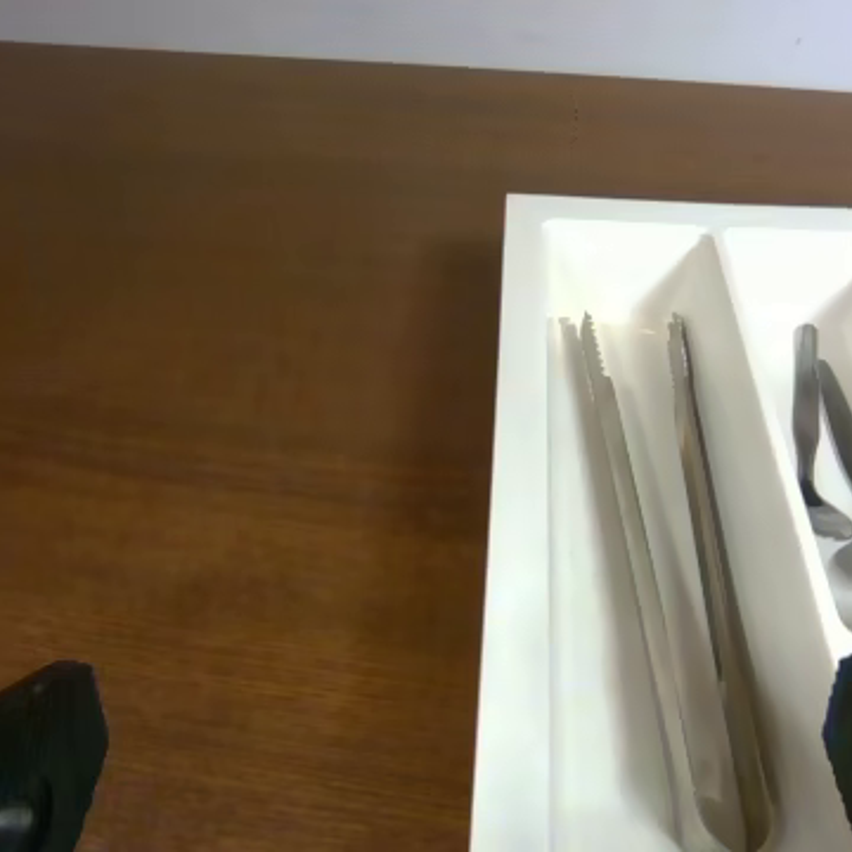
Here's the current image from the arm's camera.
Operator question: is the spoon @ column 808, row 405 on the right of the gripper?
1. No
2. Yes
-> 2. Yes
Where does the thin metal utensil @ column 730, row 647 sit laterally compared with the fingertips?
1. 8 cm left
2. 8 cm right
-> 2. 8 cm right
So how far away from us is the thin metal utensil @ column 730, row 647 in this picture?
1. 25 cm
2. 11 cm
3. 5 cm
4. 2 cm
-> 1. 25 cm
Along the gripper's pointing direction, would the spoon @ column 808, row 405 lie beyond a 10 cm advance?
1. No
2. Yes
-> 2. Yes
